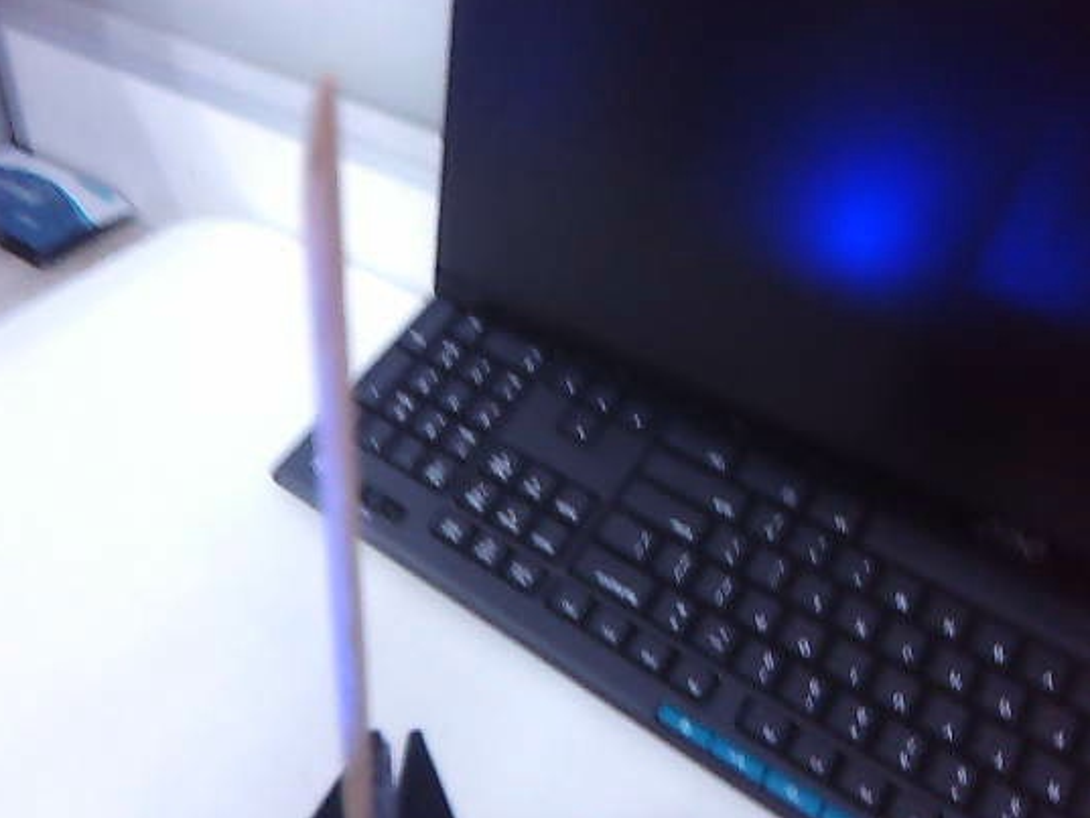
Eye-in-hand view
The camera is 35.2 cm above the work surface.
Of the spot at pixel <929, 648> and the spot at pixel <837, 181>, the spot at pixel <837, 181> is higher.
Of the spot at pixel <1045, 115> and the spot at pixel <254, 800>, the spot at pixel <1045, 115> is higher.
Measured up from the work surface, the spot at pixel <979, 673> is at 4.4 cm.
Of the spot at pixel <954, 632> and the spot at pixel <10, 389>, the spot at pixel <954, 632> is higher.
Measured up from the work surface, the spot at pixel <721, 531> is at 4.1 cm.
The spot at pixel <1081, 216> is 21.7 cm above the work surface.
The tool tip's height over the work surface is 26.1 cm.
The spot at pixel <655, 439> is 4.7 cm above the work surface.
